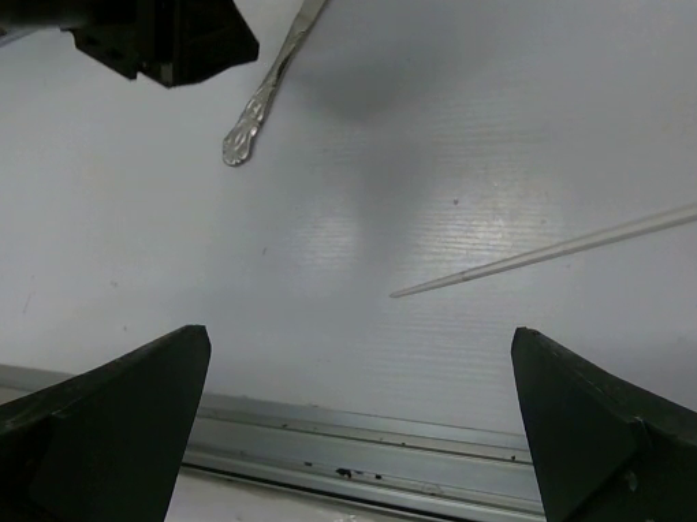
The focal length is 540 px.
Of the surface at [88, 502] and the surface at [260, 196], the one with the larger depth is the surface at [260, 196].
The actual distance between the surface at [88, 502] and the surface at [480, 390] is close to 254 mm.
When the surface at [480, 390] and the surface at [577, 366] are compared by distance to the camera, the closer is the surface at [577, 366].
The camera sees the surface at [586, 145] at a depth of 285 mm.
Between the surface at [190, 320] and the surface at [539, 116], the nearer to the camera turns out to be the surface at [539, 116].
